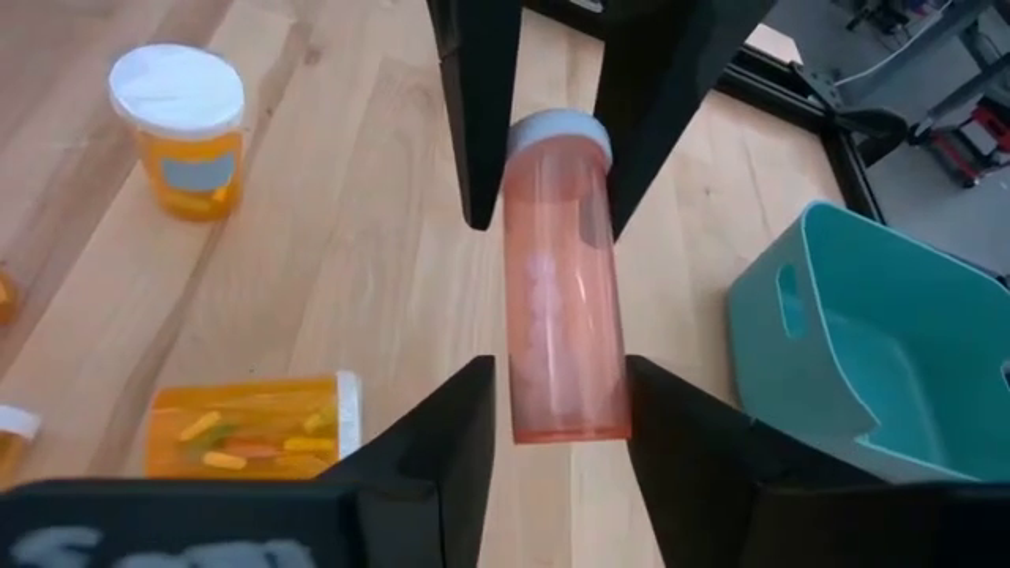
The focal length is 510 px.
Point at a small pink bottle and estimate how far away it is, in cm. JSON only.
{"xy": [565, 341], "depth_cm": 9.2}
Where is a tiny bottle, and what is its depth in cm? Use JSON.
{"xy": [19, 423], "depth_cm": 15.9}
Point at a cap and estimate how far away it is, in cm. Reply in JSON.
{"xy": [177, 93], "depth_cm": 19.6}
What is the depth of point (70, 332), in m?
0.201
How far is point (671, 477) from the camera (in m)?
0.080
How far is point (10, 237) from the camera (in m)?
0.209
